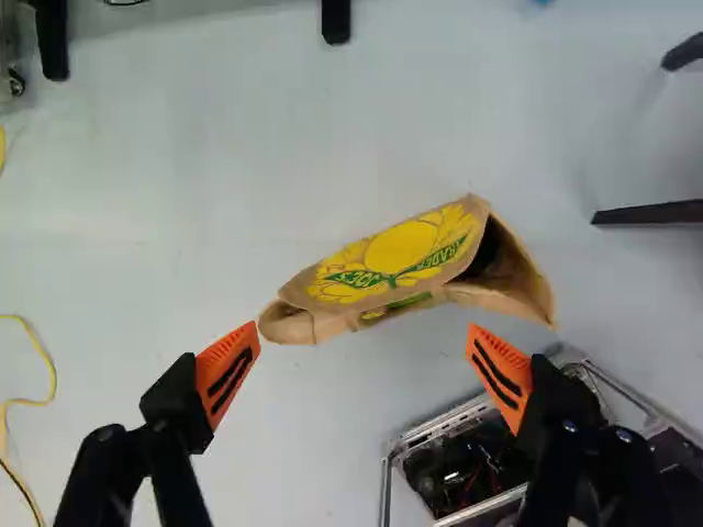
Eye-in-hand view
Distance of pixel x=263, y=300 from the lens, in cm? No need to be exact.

76 centimeters

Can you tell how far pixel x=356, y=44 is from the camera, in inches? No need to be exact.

25 inches

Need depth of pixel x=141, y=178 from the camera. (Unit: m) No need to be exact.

0.76 meters

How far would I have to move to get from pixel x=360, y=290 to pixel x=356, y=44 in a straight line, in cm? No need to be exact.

61 centimeters

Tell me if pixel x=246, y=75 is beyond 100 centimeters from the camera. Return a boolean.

false

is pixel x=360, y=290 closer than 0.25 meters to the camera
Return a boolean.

false

